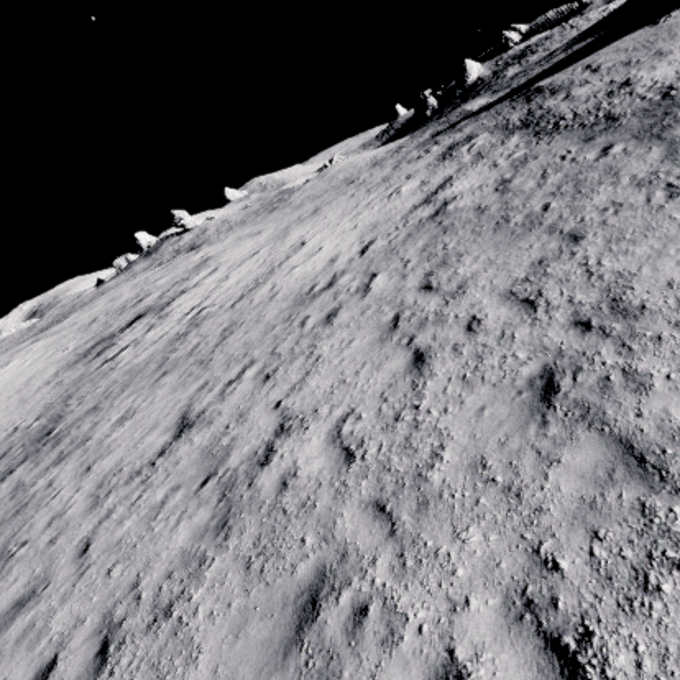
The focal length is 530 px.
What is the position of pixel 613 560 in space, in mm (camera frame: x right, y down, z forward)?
(2556, 2041, 4950)

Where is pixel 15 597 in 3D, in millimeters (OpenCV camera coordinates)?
(-5518, 4351, 9419)

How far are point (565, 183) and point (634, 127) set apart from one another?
299cm

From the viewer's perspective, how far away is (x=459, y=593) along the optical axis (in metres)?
5.46

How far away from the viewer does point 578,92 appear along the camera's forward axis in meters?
19.5

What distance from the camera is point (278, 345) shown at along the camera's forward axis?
13.0 meters

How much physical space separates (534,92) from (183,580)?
25447mm

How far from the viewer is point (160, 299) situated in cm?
2456

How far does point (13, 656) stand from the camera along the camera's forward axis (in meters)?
8.14

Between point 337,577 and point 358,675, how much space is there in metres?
1.20

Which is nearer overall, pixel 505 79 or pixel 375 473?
pixel 375 473

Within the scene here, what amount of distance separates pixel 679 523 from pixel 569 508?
1009 mm

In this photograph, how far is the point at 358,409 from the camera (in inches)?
355

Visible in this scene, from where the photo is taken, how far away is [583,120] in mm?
16048

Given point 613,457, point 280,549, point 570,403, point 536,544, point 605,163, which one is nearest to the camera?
point 536,544

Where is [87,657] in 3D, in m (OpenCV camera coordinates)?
(-3.34, 4.20, 7.36)

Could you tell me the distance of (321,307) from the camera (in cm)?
1368

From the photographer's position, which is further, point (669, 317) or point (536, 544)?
point (669, 317)

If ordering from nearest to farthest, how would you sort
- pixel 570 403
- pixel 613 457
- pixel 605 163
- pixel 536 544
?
pixel 536 544 < pixel 613 457 < pixel 570 403 < pixel 605 163

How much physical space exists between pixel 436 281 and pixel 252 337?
5.42 meters

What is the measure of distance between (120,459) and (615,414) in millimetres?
10072

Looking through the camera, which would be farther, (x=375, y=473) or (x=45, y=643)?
(x=45, y=643)

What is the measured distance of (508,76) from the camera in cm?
4895
